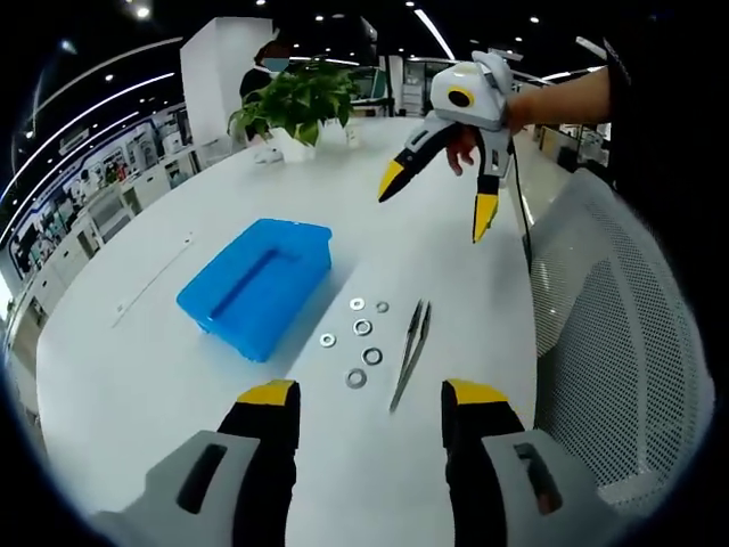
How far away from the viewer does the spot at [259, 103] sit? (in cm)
50.7 cm.
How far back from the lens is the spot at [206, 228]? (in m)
0.411 m.
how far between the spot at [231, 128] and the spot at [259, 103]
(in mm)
121 mm.
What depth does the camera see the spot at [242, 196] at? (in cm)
51.1 cm.
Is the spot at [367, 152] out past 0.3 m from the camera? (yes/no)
Yes.
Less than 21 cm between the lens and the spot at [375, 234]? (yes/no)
No.
